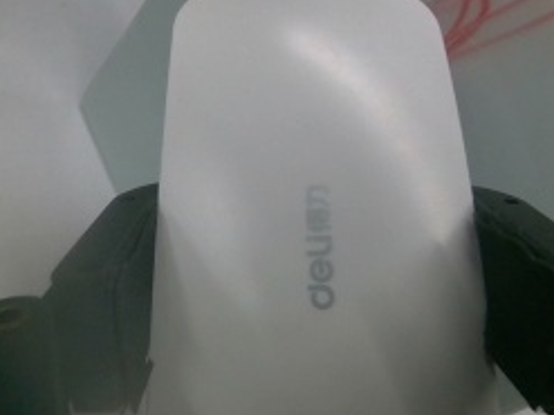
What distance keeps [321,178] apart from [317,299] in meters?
0.021

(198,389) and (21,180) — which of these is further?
(21,180)

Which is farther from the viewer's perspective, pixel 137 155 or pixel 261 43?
pixel 137 155

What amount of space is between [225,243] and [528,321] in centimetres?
5.0

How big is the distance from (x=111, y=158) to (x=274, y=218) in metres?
0.178

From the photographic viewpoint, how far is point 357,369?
0.080 metres

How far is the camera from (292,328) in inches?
3.18

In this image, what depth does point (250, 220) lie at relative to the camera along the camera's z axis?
0.280 ft

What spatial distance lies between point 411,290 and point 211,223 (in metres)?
0.036

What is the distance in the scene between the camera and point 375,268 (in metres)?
0.084

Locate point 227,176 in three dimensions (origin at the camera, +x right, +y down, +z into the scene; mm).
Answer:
(-9, -6, 87)

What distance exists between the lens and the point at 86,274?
6.9 centimetres

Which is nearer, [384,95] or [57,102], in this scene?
[384,95]

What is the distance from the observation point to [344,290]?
83 millimetres

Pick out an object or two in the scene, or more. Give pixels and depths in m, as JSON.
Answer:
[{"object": "eraser", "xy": [315, 223], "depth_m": 0.085}]

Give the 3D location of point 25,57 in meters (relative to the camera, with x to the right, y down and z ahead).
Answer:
(-0.139, -0.083, 0.262)

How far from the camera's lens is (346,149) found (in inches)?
3.46

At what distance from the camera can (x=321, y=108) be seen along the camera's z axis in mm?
89
